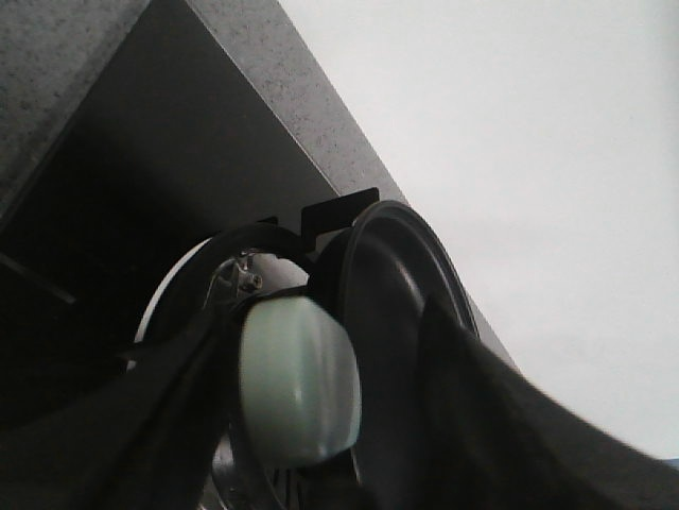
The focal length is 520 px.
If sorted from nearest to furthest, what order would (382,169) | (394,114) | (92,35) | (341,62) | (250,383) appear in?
1. (250,383)
2. (92,35)
3. (341,62)
4. (394,114)
5. (382,169)

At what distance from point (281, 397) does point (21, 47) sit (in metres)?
0.171

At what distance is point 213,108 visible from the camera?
284mm

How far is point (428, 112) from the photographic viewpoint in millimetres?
438

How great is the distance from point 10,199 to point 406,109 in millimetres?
325

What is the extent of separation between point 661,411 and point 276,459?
0.958m

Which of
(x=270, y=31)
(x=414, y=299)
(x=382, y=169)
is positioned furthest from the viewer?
(x=382, y=169)

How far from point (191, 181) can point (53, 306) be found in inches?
3.69

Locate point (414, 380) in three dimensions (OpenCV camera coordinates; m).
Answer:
(0.040, 0.080, 0.281)

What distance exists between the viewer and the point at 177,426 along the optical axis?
0.082 m

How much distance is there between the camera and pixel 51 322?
0.582 feet

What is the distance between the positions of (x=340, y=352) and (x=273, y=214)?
0.203m

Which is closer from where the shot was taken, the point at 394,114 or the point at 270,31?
the point at 270,31

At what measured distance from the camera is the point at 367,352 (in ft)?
0.829

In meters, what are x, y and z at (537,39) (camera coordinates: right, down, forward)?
(0.140, -0.136, 0.373)

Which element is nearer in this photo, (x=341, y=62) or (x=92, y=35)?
(x=92, y=35)

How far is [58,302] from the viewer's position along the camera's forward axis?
0.594ft

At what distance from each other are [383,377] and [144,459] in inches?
7.76

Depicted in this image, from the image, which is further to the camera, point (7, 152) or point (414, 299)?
point (414, 299)

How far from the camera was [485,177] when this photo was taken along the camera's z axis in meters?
0.489

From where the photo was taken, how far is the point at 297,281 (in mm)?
298

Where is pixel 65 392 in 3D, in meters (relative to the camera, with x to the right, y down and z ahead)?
(-0.092, 0.054, 0.176)

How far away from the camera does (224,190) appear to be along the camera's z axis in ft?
0.902
